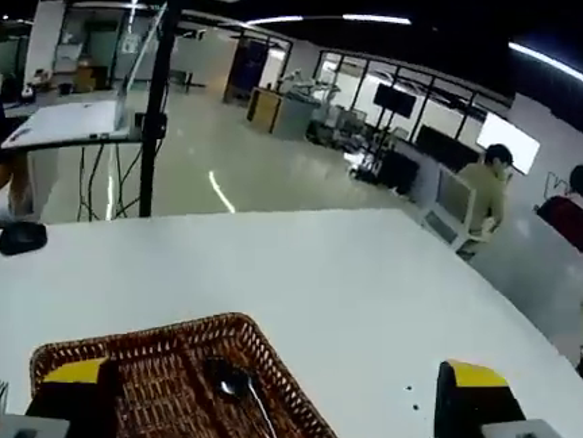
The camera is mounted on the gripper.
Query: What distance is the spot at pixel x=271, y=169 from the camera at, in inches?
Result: It's 129.3 in away.
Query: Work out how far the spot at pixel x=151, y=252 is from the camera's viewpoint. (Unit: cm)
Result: About 42.1 cm from the camera.
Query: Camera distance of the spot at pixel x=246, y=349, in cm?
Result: The spot at pixel x=246, y=349 sits about 29.8 cm away.
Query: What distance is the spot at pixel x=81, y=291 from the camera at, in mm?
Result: The camera is 300 mm from the spot at pixel x=81, y=291.
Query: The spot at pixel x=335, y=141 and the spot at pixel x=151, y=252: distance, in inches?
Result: Somewhere around 187.9 in.
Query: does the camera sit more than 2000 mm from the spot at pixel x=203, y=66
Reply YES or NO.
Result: YES.
